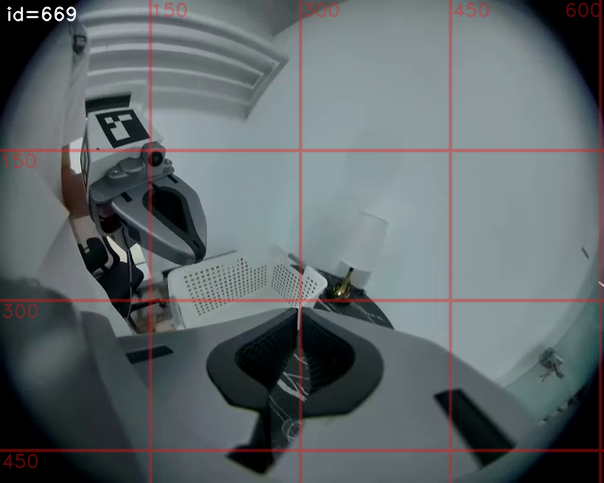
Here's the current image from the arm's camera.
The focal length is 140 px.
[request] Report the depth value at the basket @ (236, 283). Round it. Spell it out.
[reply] Forty-five centimetres.
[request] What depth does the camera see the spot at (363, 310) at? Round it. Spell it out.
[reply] Fifty-seven centimetres.
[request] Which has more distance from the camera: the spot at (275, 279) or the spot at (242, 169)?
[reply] The spot at (242, 169).
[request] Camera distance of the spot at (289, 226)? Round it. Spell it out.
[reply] Ninety-four centimetres.
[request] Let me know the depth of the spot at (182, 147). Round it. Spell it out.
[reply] Eighty-three centimetres.
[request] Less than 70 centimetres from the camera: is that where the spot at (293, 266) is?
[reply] Yes.
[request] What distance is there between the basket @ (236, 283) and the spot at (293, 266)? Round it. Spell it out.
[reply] Twenty-one centimetres.
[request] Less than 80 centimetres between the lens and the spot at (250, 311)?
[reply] Yes.
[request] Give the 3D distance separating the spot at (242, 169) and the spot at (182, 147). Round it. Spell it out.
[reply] Fifty-seven centimetres.
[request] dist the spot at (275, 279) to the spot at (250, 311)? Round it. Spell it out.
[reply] Fifteen centimetres.
